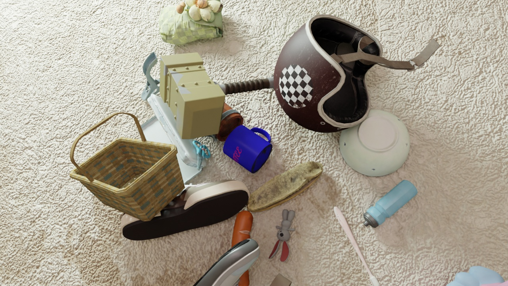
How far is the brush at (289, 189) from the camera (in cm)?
81.2
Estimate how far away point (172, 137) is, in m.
0.814
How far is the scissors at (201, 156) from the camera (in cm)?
83.0
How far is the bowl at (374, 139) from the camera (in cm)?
79.9
